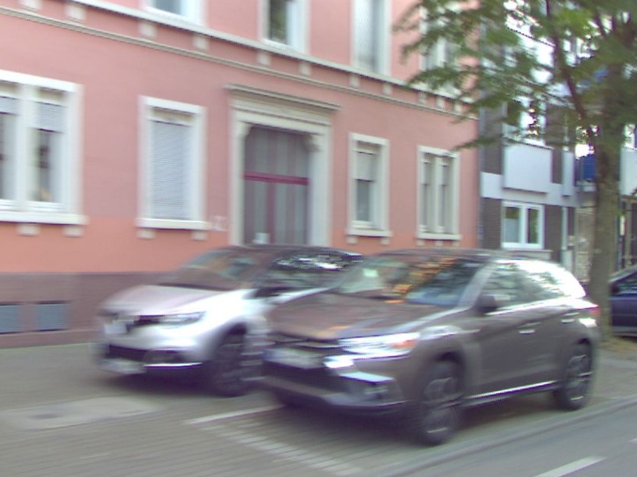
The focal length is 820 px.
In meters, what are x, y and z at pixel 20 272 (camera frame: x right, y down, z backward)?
(-4.21, 0.46, -11.11)

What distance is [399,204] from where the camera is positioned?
61.9 ft

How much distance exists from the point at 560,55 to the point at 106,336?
887 centimetres

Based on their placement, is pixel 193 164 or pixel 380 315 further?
pixel 193 164

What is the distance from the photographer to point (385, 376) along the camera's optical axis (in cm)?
670

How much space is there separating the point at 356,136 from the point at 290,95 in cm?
223

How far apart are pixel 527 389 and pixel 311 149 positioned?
944 cm

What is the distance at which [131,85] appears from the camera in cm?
1280

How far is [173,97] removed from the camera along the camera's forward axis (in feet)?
44.2

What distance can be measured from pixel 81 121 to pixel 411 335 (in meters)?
7.12

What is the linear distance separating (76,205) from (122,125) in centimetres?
155

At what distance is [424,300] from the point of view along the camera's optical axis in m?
7.46

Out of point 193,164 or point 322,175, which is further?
point 322,175

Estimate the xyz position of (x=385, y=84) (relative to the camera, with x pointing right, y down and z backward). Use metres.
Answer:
(1.38, -3.19, -18.42)

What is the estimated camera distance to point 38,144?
13786 millimetres

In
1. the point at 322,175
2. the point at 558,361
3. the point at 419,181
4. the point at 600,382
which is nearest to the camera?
the point at 558,361

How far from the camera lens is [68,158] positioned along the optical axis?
11.9 meters

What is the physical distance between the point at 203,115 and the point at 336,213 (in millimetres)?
4080

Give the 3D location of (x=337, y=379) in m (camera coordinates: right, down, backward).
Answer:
(0.15, 1.15, -7.06)

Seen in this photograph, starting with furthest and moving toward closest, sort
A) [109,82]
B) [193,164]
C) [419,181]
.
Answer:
[419,181] → [193,164] → [109,82]

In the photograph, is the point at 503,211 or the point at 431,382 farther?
the point at 503,211

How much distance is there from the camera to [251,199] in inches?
607

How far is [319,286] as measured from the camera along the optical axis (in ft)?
27.0
